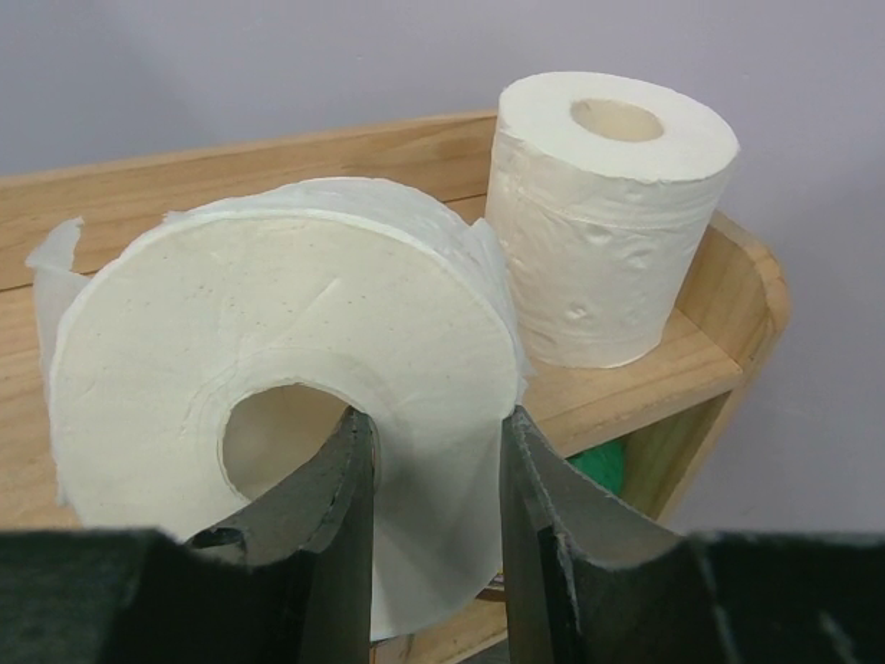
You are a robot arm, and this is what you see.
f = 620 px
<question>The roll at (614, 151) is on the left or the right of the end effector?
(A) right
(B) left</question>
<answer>A</answer>
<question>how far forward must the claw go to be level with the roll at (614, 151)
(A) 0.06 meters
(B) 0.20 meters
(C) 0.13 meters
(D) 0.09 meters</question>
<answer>C</answer>
